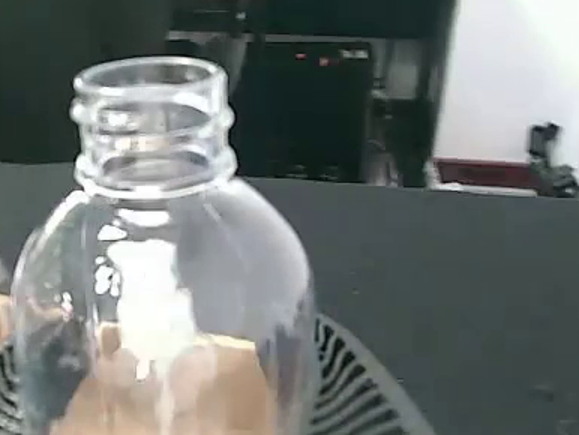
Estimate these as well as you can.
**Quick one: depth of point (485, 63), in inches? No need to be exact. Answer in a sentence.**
Point (485, 63) has a depth from the camera of 67 inches.

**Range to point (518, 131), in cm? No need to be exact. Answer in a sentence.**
Point (518, 131) appears at a camera distance of 177 centimeters.

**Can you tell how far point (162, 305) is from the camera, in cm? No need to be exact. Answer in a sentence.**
The distance from the camera to point (162, 305) is 9 centimeters.

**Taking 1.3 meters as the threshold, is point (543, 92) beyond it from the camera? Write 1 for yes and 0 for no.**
1

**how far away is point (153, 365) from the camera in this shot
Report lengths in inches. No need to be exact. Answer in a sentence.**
The distance from the camera to point (153, 365) is 4 inches.

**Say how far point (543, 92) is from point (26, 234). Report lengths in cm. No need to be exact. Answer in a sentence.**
Measured point to point, point (543, 92) and point (26, 234) are 151 centimeters apart.

